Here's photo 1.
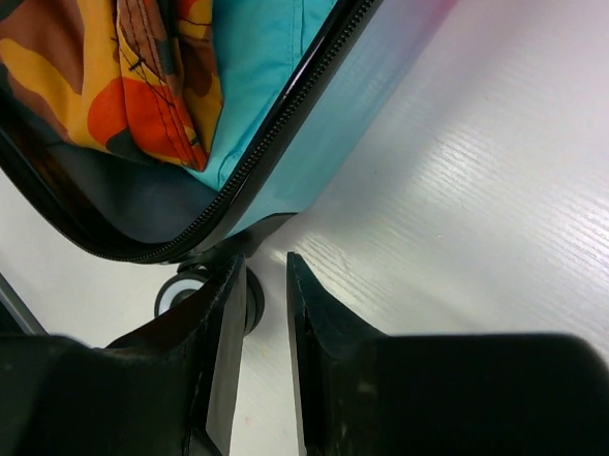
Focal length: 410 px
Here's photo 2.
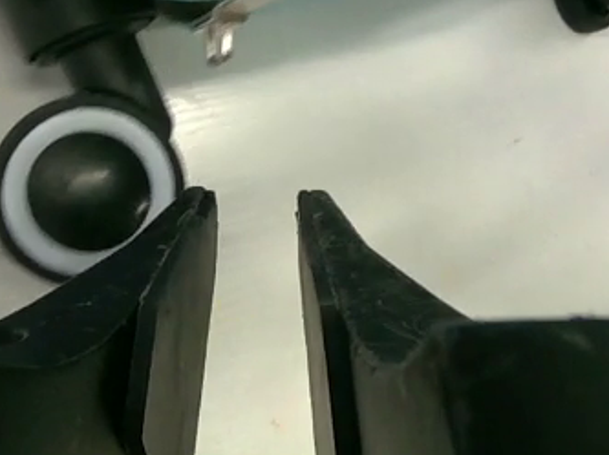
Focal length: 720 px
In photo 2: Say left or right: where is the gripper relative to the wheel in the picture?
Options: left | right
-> right
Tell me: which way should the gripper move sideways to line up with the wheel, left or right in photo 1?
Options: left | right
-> left
